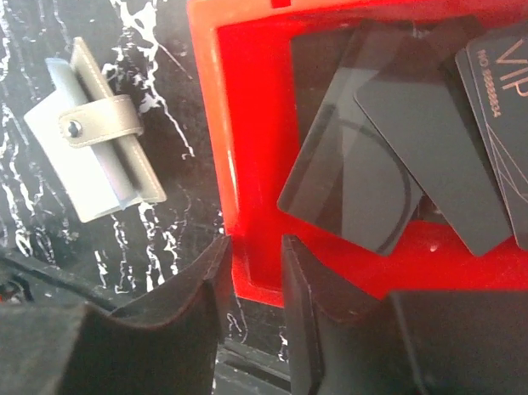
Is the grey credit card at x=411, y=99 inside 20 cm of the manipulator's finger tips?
yes
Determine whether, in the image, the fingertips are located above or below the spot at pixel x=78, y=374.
above
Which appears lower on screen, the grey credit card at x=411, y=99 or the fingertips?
the fingertips
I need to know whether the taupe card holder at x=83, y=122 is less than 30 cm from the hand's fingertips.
yes
